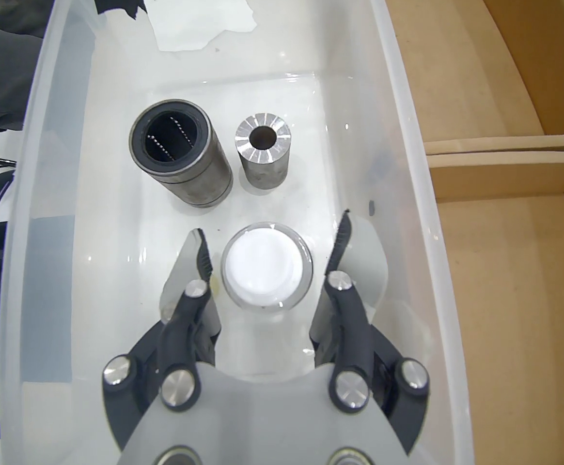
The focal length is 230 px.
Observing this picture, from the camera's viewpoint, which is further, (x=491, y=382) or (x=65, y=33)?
(x=491, y=382)

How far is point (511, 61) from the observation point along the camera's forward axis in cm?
22.2

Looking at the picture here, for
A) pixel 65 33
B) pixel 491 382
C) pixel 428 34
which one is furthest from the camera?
pixel 428 34

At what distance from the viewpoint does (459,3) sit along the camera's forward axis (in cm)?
23.5

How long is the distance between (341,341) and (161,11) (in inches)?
9.20

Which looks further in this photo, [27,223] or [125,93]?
[125,93]

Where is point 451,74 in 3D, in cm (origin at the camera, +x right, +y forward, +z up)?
(17.0, 21.8, 15.8)

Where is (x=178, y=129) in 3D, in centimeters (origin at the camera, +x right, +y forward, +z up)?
(-7.3, 15.7, 7.2)

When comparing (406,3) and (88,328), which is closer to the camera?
(88,328)

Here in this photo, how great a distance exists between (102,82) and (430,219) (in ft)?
0.795

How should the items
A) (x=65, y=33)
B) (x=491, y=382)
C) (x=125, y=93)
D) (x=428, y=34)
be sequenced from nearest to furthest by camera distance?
(x=65, y=33), (x=491, y=382), (x=125, y=93), (x=428, y=34)

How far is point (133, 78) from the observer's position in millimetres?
203

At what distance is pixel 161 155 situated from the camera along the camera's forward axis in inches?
6.13

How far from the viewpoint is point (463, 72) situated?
0.219 meters

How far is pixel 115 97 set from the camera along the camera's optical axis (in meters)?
0.187

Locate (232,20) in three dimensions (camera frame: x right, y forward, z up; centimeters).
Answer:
(-3.8, 16.4, 16.1)

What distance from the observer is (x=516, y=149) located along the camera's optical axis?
0.453 ft

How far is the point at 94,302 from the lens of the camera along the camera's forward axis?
159mm

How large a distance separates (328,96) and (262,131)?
0.095 meters

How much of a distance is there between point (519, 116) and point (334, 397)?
31.2cm

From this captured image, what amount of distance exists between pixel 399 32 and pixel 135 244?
0.332 meters

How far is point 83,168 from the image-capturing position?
14.5 centimetres

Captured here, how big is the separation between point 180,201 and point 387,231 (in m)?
0.167
